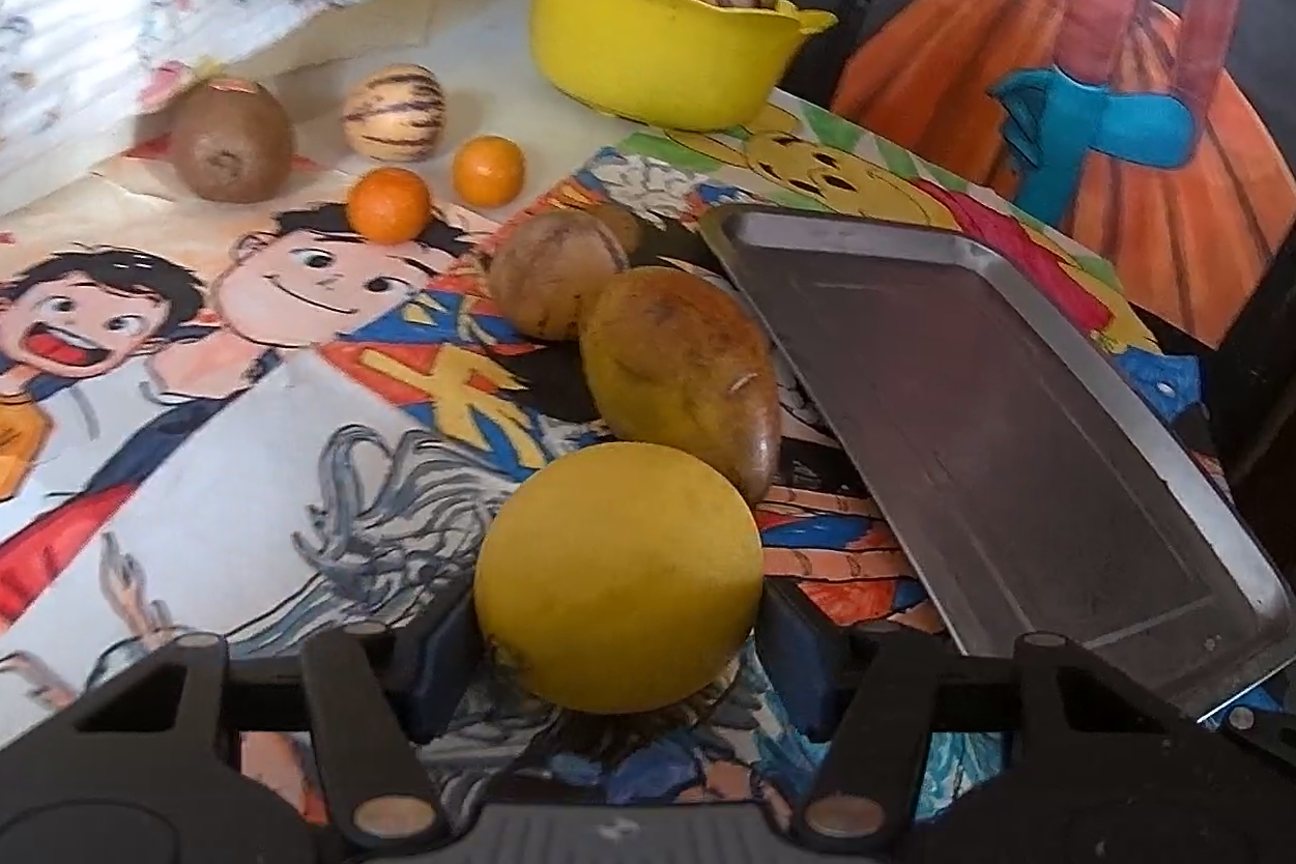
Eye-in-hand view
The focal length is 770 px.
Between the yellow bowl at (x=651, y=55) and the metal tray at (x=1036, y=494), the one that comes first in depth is the metal tray.
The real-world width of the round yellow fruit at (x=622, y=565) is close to 0.051 meters.
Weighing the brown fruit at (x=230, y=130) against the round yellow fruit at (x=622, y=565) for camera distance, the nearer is the round yellow fruit.
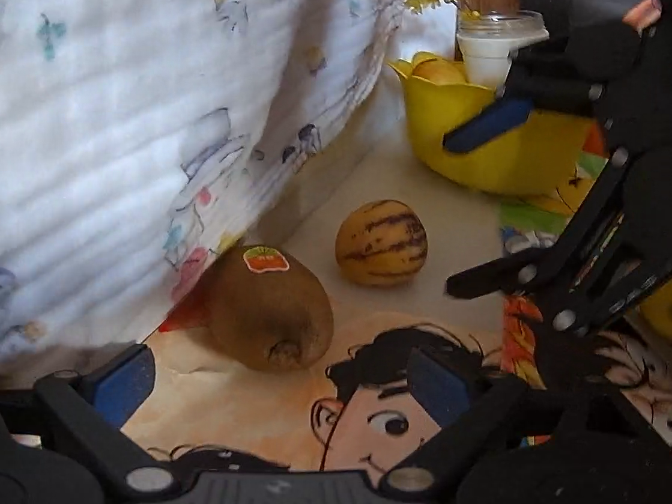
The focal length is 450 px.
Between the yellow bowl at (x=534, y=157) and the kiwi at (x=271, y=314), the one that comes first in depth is the kiwi.
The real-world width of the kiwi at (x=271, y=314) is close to 0.052 meters.
